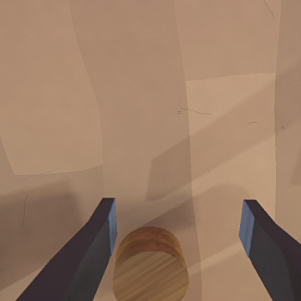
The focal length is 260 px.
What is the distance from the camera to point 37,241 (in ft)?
0.54

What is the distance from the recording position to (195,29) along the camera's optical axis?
13.8cm

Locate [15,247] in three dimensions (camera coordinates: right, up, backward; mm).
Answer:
(-81, -58, -163)

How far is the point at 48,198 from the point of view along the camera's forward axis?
0.16 m

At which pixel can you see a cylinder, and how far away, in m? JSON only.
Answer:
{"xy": [150, 267], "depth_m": 0.142}

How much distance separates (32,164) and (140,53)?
0.09 m

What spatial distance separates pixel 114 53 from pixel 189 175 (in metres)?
0.08

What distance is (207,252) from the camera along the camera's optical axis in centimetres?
17.1

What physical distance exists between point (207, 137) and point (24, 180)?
0.11m

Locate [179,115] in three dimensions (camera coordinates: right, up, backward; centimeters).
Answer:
(1.7, 2.0, -14.8)

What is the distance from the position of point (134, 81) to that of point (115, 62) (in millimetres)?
14

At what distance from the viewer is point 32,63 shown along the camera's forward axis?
0.14 meters

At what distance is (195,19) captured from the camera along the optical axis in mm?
136

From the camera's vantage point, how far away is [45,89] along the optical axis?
142 millimetres

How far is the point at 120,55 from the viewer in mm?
139
